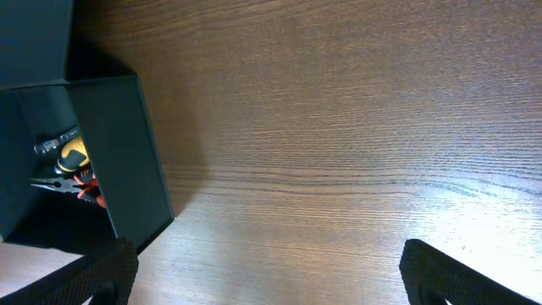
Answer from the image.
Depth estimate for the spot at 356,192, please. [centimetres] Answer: ~26.9 cm
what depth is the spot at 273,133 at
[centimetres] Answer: ~27.2 cm
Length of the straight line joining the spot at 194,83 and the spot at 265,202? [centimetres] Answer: ~14.7 cm
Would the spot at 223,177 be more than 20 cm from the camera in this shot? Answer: yep
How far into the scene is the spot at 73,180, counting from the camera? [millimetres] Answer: ~342 mm
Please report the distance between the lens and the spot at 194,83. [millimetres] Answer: ~276 mm
